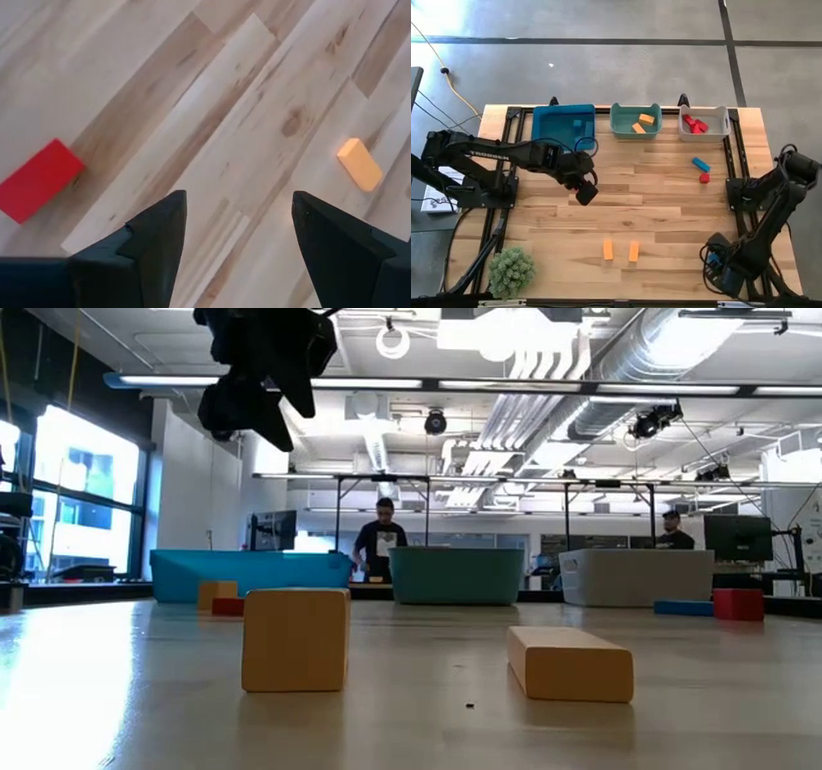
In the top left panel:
The red bar located at (x=34, y=180): how wide? (in centimetres) Roughly is fine.

3 cm.

Where along the depth axis is the red bar located at (x=34, y=180), counting from the camera? (in centimetres) Roughly is fine.

20 cm.

